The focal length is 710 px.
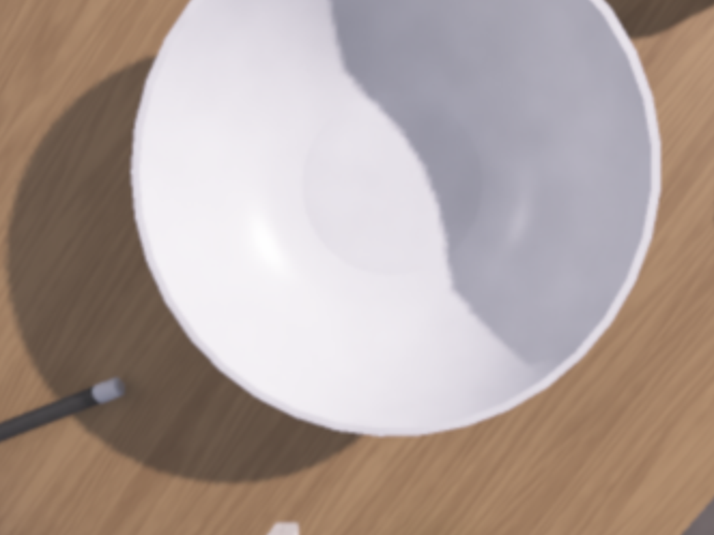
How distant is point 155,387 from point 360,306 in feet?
0.34

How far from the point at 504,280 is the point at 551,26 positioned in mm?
101

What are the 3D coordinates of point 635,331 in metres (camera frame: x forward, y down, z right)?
(0.314, 0.029, 0.124)

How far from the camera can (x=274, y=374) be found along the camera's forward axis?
278 mm

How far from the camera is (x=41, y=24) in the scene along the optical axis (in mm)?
316

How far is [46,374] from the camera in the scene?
330mm

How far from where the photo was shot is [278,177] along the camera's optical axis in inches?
12.22

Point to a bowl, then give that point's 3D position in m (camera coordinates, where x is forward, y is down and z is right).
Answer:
(396, 168), at (0.309, -0.043, 0.017)

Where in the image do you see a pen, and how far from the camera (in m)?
[16, 426], 0.324 m

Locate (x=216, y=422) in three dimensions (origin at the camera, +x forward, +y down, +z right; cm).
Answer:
(32.8, 7.2, -6.6)

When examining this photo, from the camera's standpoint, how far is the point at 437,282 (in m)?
0.31

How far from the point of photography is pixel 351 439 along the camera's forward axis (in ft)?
1.07

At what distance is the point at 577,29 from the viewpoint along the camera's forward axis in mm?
262

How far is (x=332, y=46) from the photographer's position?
29.7cm

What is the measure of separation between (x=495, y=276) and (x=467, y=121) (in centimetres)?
6.7
